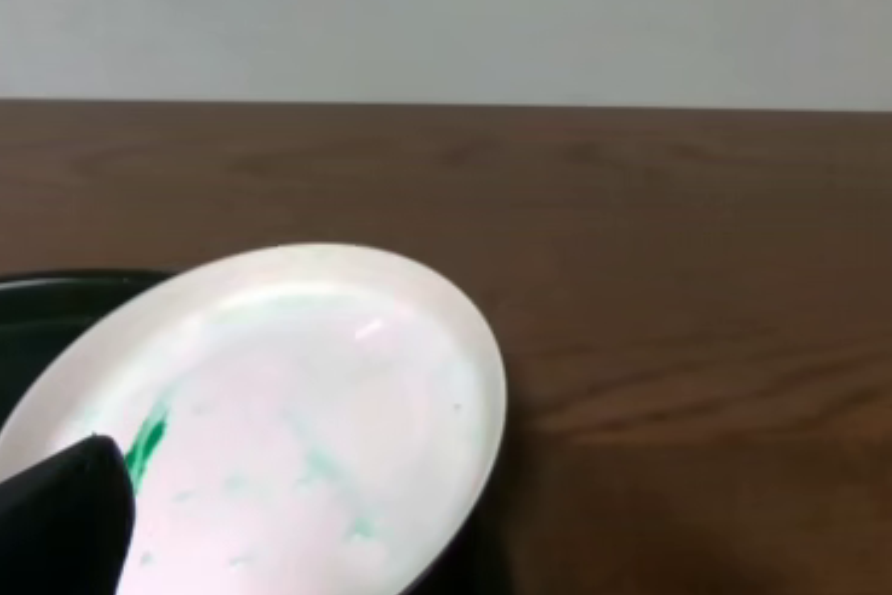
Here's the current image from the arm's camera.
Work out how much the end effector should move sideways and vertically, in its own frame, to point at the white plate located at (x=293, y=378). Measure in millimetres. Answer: 83 mm left and 115 mm down.
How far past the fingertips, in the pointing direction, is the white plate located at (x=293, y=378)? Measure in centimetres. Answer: 18 cm.
